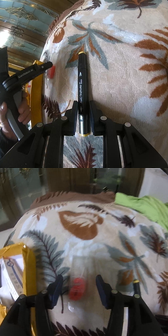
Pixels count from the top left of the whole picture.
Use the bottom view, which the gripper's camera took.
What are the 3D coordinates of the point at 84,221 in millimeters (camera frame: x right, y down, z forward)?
(1, -81, 199)

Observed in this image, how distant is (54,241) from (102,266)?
0.124m

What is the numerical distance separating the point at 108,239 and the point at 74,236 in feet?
0.279

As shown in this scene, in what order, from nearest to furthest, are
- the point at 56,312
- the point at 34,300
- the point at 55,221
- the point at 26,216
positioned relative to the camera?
the point at 34,300
the point at 56,312
the point at 55,221
the point at 26,216

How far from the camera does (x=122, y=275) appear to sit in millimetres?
152

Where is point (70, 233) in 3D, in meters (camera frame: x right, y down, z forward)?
(-0.032, -0.045, 0.188)

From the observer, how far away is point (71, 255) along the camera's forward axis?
0.545 ft

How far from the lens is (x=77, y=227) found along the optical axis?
0.634 feet

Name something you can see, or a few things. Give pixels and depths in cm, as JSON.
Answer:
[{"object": "yellow cardboard box", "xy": [28, 266], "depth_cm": 11.2}]

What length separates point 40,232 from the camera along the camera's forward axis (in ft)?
0.632

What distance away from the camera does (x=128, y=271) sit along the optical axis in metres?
0.158

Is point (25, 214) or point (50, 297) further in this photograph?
point (25, 214)

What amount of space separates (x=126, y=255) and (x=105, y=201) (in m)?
0.272

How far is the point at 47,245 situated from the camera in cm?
17.1

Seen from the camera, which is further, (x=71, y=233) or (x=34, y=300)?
(x=71, y=233)

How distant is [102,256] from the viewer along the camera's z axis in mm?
168

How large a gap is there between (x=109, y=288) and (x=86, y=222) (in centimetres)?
16.9

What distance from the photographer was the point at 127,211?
25.4cm
